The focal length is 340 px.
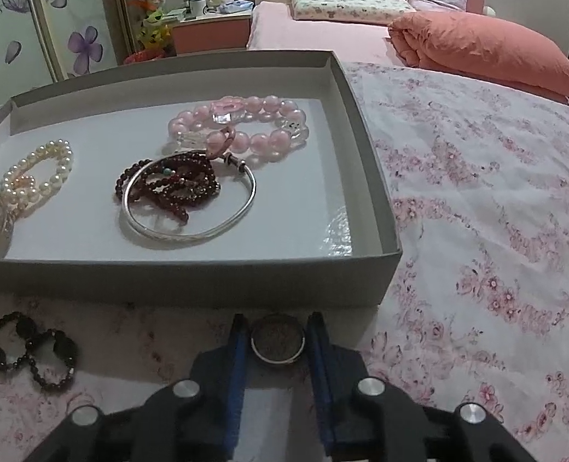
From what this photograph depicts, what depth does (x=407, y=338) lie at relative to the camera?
12.5cm

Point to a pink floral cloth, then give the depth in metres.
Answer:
(525, 269), 0.145 metres

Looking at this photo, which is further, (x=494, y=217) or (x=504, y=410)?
(x=494, y=217)

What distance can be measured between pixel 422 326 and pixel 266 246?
7.8cm

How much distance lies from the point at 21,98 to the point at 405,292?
0.38m

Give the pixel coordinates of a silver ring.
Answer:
[278, 339]

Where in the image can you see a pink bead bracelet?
(241, 130)

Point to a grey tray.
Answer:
(149,278)

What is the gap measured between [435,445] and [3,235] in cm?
24.5

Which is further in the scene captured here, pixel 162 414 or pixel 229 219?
pixel 229 219

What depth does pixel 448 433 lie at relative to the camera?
0.06 m

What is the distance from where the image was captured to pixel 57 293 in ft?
0.42

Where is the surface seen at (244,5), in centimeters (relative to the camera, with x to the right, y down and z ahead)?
(-22.1, -128.6, 159.8)

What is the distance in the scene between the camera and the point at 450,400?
10.6cm

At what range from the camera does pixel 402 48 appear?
1.13 meters

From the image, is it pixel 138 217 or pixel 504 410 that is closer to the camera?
pixel 504 410

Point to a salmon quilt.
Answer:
[482,46]

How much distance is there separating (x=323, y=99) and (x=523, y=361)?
8.71 inches

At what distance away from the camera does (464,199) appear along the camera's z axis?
0.18 meters

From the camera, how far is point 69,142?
0.23 metres

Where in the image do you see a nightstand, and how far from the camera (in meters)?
[211, 32], 1.610 meters

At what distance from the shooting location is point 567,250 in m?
0.15

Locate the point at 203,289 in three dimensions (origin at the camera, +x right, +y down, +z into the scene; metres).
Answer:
(-0.030, 0.022, 0.121)
